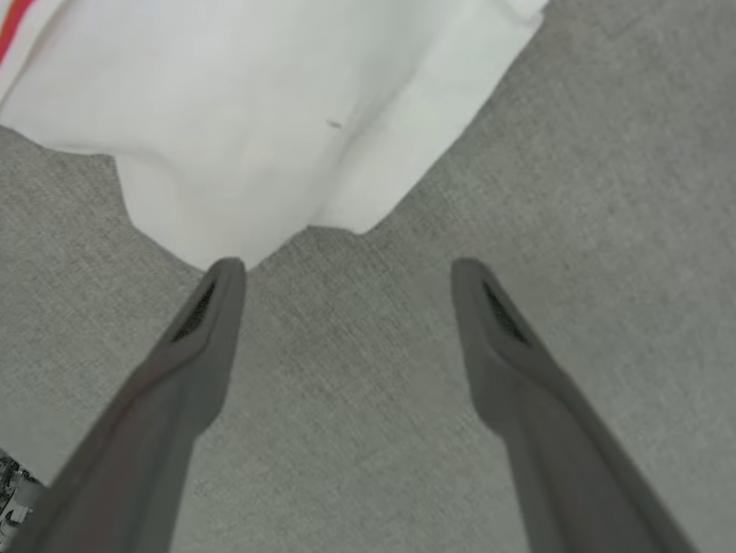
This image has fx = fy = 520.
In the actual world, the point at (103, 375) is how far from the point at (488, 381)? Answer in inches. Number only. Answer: 5.4
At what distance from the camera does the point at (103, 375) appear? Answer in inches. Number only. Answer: 6.7
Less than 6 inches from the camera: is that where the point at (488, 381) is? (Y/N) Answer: Y.
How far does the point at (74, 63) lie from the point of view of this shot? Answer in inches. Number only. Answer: 4.5
